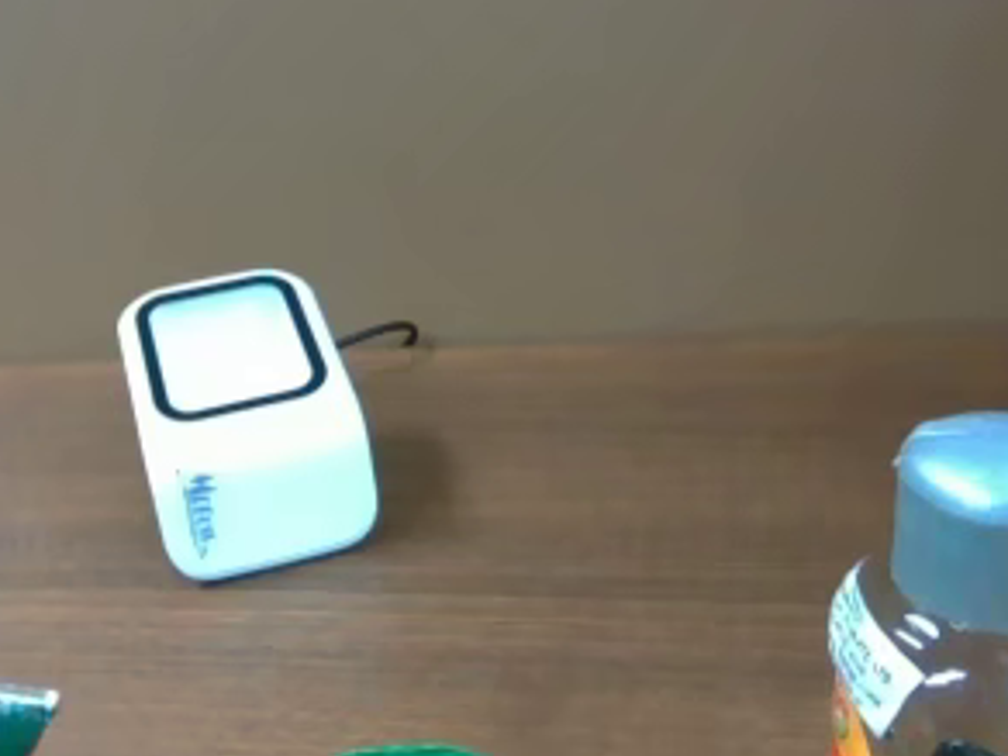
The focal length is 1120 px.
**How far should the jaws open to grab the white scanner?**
8.6 cm

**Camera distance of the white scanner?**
46.6 cm

